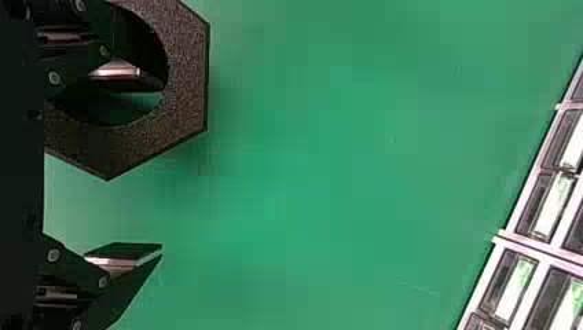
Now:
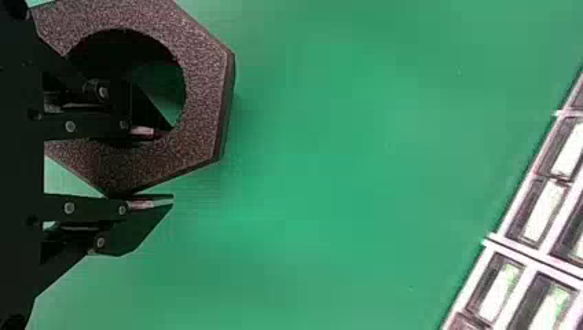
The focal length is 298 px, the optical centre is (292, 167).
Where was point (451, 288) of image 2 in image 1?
[463, 287]
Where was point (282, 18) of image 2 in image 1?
[282, 19]
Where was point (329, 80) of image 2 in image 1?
[331, 80]
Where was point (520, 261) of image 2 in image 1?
[532, 257]
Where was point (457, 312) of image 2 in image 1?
[471, 313]
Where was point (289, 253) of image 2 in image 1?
[298, 259]
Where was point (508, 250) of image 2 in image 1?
[518, 246]
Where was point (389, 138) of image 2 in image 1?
[394, 137]
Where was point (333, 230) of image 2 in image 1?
[342, 233]
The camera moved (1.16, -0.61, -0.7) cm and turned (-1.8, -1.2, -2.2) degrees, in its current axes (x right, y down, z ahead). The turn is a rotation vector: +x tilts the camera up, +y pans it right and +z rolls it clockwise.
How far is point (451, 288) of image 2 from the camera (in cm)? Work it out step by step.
Match in image 1: (463, 287)
Lens distortion: small
Corrected for the turn = (463, 287) rotated by (1.8, 1.2, 2.2) degrees = (465, 284)
Disparity in x = 465 - 451 = 14 px
Pixels from centre = 465 - 292 = 173 px
Depth = (focal length · move right - pixels from centre · move ahead) / disparity = (298 · 1.16 - 173 · (-0.7)) / 14 = (345.68 - (-121.1)) / 14 = 466.78 / 14 = 33.3 cm
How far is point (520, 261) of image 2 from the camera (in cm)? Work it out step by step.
Match in image 1: (532, 257)
Lens distortion: small
Corrected for the turn = (532, 257) rotated by (1.8, 1.2, 2.2) degrees = (537, 258)
Disparity in x = 537 - 520 = 17 px
Pixels from centre = 537 - 292 = 245 px
Depth = (focal length · move right - pixels from centre · move ahead) / disparity = (298 · 1.16 - 245 · (-0.7)) / 17 = (345.68 - (-171.5)) / 17 = 517.18 / 17 = 30.4 cm
